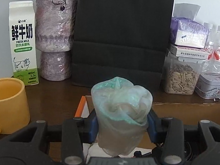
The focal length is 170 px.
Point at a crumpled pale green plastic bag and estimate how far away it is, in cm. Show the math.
Location: (122, 113)
Edge pixels: (97, 119), (148, 112)
Size in the image = √((148 - 97)² + (119 - 112)²) = 51 px
Real size ≈ 3.9 cm
Depth = focal length × real size / size in the image = 170 × 3.9 / 51 = 13.0 cm
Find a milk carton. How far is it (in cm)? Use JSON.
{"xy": [23, 42], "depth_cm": 38.5}
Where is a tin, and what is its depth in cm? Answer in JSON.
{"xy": [212, 87], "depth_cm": 46.9}
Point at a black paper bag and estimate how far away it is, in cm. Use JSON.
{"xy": [124, 27], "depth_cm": 43.6}
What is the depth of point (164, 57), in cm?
45.4
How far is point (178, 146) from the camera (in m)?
0.07
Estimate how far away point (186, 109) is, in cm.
30.9
